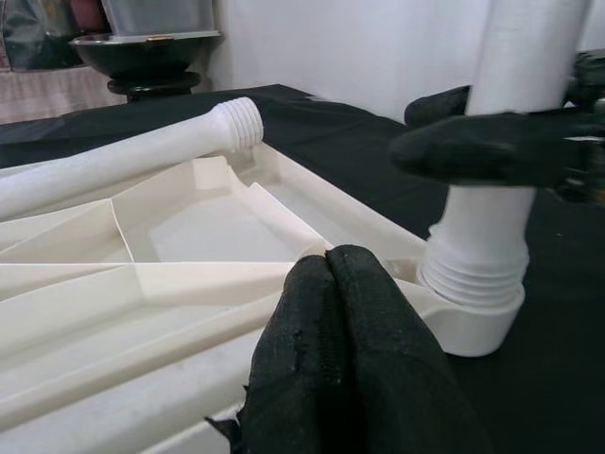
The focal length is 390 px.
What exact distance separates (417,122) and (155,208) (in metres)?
0.228

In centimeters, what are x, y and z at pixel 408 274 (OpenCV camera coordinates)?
(5.6, 2.8, 21.3)

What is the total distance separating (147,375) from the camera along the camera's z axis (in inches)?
6.30

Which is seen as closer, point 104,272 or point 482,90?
point 482,90

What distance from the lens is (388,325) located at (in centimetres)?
6.3

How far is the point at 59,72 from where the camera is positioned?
1065mm

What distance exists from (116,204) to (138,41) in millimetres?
716

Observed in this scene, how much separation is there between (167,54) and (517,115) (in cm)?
95.4

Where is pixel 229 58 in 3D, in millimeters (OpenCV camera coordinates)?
(-199, -417, 953)

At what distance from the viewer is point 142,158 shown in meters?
0.332

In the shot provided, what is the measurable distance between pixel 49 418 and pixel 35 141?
1.684 feet

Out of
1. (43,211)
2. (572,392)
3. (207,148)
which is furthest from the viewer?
(207,148)

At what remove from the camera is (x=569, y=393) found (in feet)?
0.621

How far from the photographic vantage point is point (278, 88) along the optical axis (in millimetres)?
782

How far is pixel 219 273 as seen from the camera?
0.727 ft

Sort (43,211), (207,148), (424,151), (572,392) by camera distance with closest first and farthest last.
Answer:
(424,151) → (572,392) → (43,211) → (207,148)

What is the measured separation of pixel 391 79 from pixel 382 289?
0.542 meters

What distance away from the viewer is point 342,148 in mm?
498

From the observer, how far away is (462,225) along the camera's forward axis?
17.6 cm

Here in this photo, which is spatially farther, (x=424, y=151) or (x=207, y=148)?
(x=207, y=148)

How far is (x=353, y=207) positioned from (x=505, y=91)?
0.169 meters

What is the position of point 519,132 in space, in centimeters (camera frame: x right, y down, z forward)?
(7.5, -3.3, 13.6)

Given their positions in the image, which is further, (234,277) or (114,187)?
(114,187)
